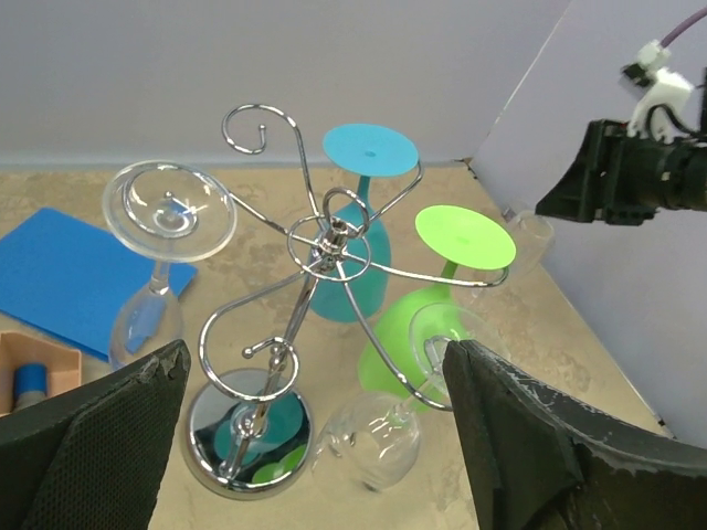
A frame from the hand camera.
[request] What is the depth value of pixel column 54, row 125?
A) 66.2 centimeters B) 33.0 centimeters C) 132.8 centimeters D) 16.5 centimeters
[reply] A)
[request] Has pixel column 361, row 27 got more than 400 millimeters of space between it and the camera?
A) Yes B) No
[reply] A)
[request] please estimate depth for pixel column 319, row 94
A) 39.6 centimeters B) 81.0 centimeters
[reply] B)
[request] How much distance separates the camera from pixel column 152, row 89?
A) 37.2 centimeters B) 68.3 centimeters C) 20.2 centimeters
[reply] B)
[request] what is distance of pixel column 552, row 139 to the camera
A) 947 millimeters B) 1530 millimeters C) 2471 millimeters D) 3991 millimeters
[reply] A)
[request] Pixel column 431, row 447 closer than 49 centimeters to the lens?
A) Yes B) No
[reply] B)
